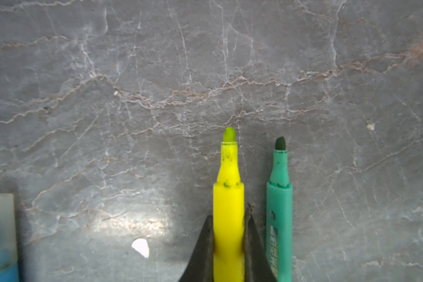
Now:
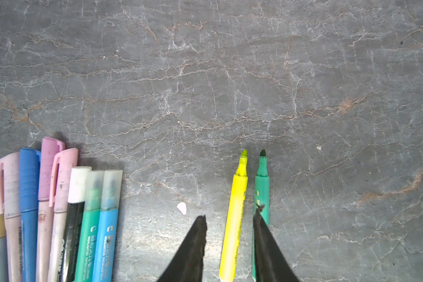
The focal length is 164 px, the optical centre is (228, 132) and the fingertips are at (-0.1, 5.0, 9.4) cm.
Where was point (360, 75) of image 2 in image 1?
out of view
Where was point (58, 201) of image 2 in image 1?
out of view
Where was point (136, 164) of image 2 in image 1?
[42, 179]
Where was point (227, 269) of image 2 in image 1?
out of view
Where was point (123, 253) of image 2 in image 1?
out of view
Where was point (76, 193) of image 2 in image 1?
out of view
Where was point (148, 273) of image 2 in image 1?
out of view
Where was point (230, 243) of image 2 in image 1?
out of view
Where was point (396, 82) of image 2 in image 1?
out of view
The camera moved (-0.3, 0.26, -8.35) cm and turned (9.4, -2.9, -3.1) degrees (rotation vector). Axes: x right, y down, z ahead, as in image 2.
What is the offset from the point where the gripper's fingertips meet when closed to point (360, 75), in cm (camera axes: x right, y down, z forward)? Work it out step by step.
Match in image 1: out of view, so can't triangulate
Depth by eye ≈ 19.7 cm
Right of the camera ≈ 15.9 cm
Down from the camera ≈ -6.4 cm
From the fingertips = (right, down, depth) - fingertips = (15.9, -6.4, 19.7) - (-0.1, 5.0, 9.4) = (16.0, -11.4, 10.3) cm
Would the fingertips close on that exact spot? no
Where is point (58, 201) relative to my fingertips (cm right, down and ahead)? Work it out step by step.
Match in image 1: out of view, so can't triangulate
Depth by eye ≈ 15.8 cm
Right of the camera ≈ -16.4 cm
Down from the camera ≈ 6.3 cm
From the fingertips = (right, down, depth) - fingertips = (-16.4, 6.3, 15.8) - (-0.1, 5.0, 9.4) = (-16.3, 1.3, 6.4) cm
Would the fingertips close on that exact spot? no
